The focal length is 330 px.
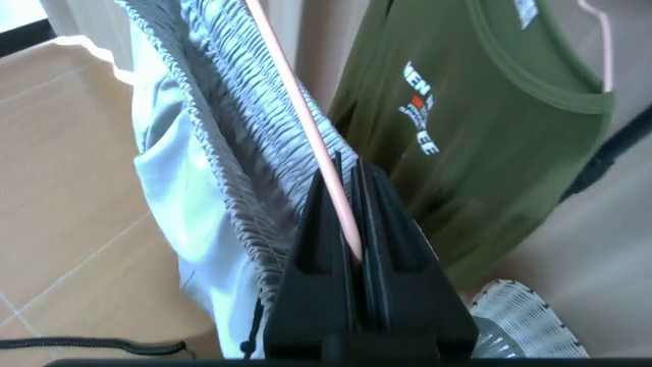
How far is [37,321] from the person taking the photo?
893 millimetres

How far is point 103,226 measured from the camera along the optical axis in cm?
105.6

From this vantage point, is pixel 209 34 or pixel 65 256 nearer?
pixel 209 34

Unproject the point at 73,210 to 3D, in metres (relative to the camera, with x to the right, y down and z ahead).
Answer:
(-0.824, 0.085, 1.074)

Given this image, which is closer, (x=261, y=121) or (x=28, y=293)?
(x=261, y=121)

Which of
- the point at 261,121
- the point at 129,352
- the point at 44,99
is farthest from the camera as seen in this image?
the point at 44,99

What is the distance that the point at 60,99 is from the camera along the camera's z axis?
4.317ft

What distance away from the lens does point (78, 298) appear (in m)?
0.936

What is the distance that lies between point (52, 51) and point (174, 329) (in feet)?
4.526

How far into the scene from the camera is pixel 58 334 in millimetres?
883

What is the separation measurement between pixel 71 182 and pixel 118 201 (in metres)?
0.189

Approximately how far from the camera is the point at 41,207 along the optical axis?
3.506 feet

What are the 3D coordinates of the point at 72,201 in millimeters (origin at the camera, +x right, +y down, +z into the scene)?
(-840, 56, 1091)

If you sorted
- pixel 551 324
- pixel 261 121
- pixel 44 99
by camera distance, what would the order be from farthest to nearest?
1. pixel 44 99
2. pixel 551 324
3. pixel 261 121

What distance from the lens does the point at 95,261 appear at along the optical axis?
99.5 centimetres

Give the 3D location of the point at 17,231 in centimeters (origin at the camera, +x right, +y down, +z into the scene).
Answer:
(-95.6, 14.8, 101.7)

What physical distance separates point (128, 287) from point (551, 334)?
107.1cm

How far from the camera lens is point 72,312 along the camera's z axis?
0.915 meters

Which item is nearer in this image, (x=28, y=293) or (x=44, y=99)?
(x=28, y=293)

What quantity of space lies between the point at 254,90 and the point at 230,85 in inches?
0.61

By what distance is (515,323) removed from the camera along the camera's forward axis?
0.715 meters

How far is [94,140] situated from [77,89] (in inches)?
11.84

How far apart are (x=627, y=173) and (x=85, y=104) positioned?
65.88 inches
